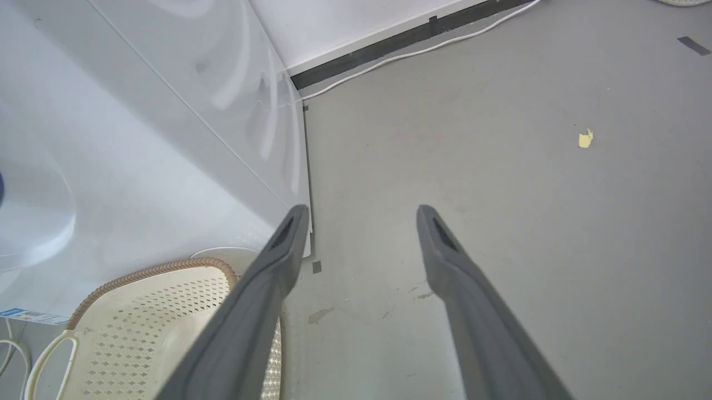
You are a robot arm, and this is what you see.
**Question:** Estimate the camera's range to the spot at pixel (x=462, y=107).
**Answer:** 56.4 centimetres

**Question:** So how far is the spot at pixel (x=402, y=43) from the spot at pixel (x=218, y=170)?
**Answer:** 62.1 centimetres

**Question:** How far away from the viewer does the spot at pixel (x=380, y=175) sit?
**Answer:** 53.8 centimetres

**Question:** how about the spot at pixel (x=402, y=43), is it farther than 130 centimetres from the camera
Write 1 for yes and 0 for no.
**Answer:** 0

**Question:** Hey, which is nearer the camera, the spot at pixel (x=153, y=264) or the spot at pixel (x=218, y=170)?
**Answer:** The spot at pixel (x=218, y=170)

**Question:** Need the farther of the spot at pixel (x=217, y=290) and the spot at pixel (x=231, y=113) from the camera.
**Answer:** The spot at pixel (x=217, y=290)

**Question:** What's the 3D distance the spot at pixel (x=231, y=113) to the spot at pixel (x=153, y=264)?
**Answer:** 25.0 centimetres

